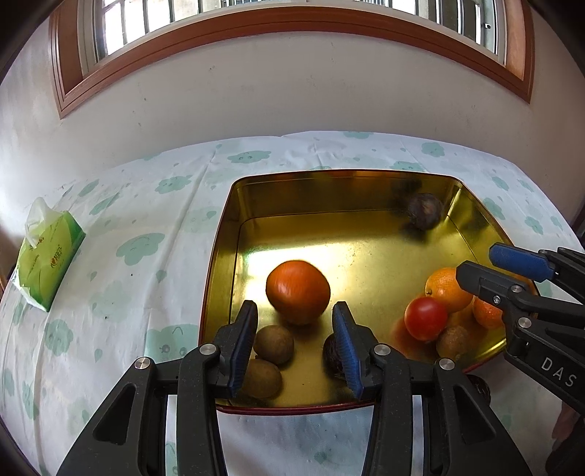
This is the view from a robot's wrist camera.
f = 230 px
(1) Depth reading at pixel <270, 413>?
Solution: 0.075 m
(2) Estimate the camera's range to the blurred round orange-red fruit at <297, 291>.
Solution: 0.123 m
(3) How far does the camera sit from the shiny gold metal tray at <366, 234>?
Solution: 0.206 m
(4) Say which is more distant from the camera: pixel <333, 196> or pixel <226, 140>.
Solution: pixel <226, 140>
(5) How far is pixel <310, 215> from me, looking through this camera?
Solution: 0.224 m
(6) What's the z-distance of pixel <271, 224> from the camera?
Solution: 0.218 m
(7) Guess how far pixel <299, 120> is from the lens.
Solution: 0.470 m
